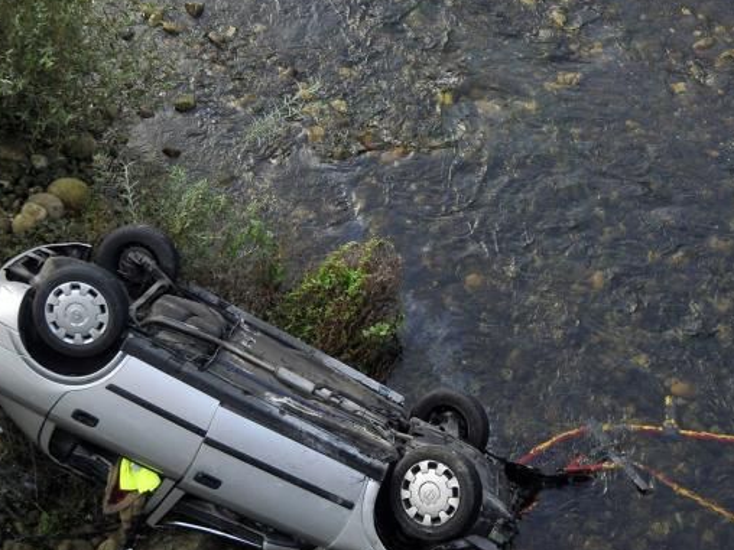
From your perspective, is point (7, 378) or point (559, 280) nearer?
point (7, 378)

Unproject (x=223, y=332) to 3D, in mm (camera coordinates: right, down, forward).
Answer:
(-627, 251, 6190)

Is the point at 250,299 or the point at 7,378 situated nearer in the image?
the point at 7,378

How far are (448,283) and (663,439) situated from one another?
4.82ft

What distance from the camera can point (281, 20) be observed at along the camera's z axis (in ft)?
30.7

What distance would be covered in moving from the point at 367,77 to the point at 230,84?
0.90 m

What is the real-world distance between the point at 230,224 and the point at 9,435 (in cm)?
182

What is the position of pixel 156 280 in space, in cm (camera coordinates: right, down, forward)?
(-95, 3, 638)

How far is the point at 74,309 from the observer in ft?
18.8

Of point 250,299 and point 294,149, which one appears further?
point 294,149

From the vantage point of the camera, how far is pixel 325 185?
8430 millimetres

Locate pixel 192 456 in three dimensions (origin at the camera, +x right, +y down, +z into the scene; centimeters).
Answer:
(-71, 74, 582)

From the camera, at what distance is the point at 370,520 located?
19.8 feet

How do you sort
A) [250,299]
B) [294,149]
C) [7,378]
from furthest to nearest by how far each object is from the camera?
1. [294,149]
2. [250,299]
3. [7,378]

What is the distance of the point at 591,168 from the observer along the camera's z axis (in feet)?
28.7

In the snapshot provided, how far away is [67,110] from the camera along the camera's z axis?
25.4ft

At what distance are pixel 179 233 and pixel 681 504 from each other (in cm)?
290

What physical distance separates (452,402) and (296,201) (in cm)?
195

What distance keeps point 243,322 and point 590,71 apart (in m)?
3.94

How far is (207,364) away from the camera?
594cm

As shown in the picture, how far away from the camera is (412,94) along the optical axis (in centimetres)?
902

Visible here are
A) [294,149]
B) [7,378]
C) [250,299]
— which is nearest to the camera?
[7,378]

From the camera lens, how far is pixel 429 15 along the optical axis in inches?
376
